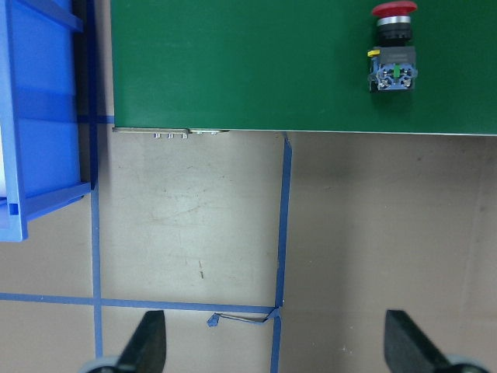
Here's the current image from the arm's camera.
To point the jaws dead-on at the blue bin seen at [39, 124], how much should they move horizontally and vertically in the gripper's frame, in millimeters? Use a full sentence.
Aligning the claw with the blue bin seen at [39, 124] in the gripper's own frame takes 224mm to the left and 97mm up.
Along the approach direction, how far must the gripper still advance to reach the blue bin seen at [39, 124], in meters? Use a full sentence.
The blue bin seen at [39, 124] lies ahead of the gripper tips, along the gripper axis, by 0.208m.
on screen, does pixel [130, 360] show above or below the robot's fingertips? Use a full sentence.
Pixel [130, 360] appears below the robot's fingertips in the photo.
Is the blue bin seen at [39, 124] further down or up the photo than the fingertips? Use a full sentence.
The blue bin seen at [39, 124] is further up in the photo.
